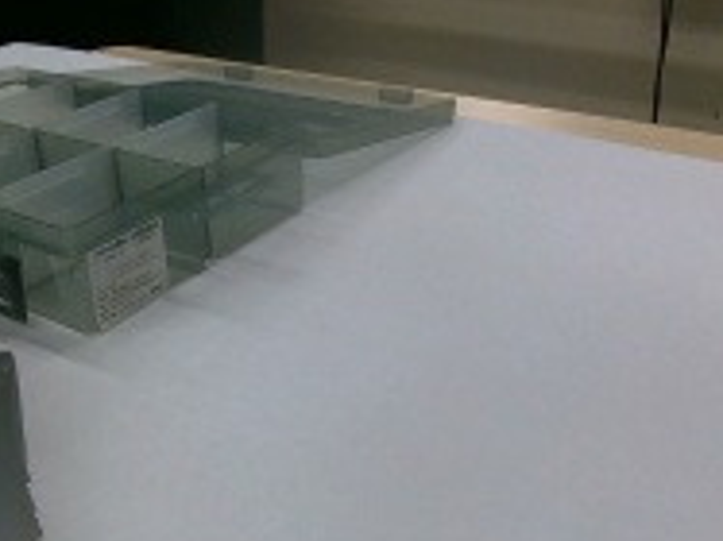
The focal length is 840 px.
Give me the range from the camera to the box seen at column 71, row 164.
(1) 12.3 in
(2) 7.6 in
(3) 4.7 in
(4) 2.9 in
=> 1
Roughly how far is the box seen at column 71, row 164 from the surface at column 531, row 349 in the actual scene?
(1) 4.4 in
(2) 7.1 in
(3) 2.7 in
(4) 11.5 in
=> 2
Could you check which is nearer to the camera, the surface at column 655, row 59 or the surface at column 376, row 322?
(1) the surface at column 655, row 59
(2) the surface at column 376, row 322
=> 2
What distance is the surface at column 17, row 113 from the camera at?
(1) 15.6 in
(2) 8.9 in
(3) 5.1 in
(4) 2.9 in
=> 1
